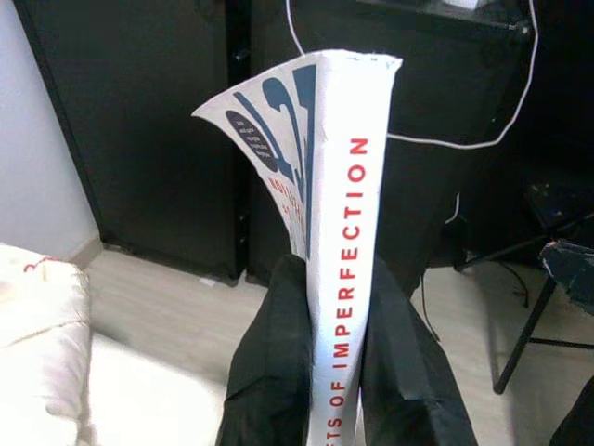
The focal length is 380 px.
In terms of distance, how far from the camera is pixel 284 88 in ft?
0.264

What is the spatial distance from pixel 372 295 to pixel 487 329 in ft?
4.018

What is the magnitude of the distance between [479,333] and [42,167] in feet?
4.192

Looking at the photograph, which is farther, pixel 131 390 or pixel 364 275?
pixel 131 390

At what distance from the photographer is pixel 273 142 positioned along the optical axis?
103 mm

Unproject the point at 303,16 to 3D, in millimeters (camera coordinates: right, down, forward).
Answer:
(8, -345, 627)

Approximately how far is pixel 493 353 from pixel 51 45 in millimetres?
1336

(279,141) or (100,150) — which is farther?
(100,150)

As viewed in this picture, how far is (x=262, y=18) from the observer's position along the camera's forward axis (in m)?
0.659

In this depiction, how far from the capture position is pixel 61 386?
0.384 meters

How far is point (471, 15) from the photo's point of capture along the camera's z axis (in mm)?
589

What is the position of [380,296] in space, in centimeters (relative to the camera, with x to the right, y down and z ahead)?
(1.6, 1.5, 7.5)

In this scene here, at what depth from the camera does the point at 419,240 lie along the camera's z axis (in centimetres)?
83.4

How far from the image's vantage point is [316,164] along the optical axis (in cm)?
6.3

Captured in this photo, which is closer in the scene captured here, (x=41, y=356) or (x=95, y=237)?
(x=41, y=356)

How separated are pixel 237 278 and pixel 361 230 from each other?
106.3 cm

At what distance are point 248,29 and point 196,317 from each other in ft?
2.462

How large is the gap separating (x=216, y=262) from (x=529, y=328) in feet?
2.677

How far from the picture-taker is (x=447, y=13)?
0.588m

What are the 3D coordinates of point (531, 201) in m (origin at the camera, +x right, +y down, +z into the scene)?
(0.629, -0.055, 1.007)

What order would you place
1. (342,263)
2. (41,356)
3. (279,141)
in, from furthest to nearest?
(41,356) → (279,141) → (342,263)

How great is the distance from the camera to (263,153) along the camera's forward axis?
11.4cm

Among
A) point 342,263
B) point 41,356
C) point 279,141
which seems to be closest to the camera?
point 342,263
